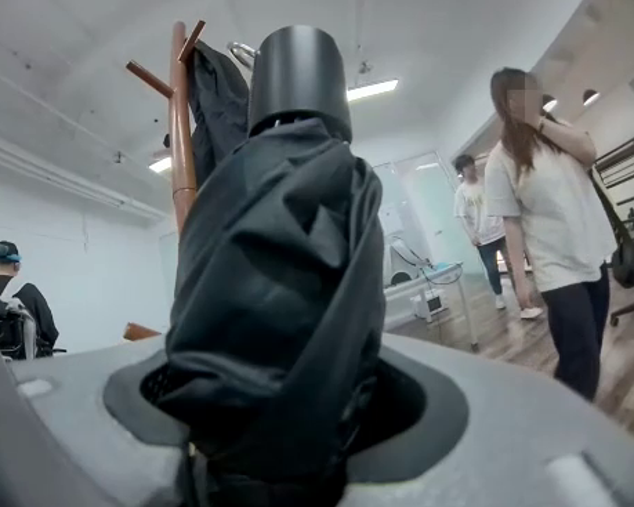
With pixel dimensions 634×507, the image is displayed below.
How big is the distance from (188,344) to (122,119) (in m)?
3.748

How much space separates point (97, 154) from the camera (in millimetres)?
1732

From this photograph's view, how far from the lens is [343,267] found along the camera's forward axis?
0.078 meters

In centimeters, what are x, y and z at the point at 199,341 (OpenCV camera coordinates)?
(-4.0, 3.2, 6.4)

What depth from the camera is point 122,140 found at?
2.099 meters

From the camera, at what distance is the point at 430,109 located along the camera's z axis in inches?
121.56

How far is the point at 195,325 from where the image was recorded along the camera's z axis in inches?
2.49

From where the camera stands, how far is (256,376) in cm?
6.7

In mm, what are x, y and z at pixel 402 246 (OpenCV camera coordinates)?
(768, -53, 1866)

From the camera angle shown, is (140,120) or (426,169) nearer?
(140,120)

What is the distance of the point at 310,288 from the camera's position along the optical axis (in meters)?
0.076

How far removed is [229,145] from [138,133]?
11.939 feet

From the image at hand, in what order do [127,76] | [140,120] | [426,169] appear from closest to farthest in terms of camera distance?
[127,76] → [140,120] → [426,169]

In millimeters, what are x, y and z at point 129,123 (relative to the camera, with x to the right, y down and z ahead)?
(-2706, -1892, 1930)

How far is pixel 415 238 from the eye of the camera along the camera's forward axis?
3.216 meters

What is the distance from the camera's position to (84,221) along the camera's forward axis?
1.852 meters

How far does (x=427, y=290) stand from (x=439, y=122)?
109.67 inches

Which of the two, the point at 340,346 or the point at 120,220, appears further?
the point at 120,220

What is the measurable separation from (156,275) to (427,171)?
17.164 feet

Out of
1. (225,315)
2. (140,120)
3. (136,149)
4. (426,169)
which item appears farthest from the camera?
(426,169)

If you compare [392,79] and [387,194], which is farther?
[387,194]

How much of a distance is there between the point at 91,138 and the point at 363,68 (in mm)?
3522

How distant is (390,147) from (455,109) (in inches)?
48.25
